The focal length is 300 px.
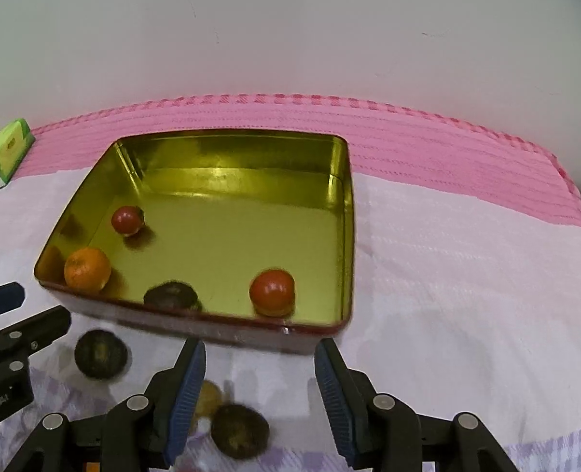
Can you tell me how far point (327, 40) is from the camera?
1.063 ft

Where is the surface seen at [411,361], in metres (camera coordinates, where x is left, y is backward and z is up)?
(-0.087, -0.183, -0.085)

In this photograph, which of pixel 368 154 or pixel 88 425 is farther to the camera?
pixel 368 154

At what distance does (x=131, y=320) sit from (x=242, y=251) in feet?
0.333

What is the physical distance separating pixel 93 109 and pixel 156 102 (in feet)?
0.452

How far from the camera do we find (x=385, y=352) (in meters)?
0.188

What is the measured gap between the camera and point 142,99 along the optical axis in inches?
15.86

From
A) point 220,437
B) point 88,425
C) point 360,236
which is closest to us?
point 88,425

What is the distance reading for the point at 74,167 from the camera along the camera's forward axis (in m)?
0.322

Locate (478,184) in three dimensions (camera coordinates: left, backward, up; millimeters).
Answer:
(-221, -296, 66)

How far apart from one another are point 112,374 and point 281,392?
0.117 metres

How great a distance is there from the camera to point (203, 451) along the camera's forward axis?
144 mm

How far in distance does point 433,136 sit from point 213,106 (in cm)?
29.6

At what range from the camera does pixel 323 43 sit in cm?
32.8

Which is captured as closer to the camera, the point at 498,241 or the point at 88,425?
the point at 88,425

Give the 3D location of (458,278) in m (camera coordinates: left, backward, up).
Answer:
(-0.144, -0.223, -0.032)

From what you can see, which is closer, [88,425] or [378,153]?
[88,425]

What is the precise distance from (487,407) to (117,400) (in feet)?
0.894

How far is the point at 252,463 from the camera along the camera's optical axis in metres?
0.141

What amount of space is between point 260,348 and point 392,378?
0.094 m

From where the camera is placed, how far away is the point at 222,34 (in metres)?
0.327

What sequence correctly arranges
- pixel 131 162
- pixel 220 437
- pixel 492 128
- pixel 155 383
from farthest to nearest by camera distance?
1. pixel 492 128
2. pixel 131 162
3. pixel 220 437
4. pixel 155 383

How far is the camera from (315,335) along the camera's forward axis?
153 mm
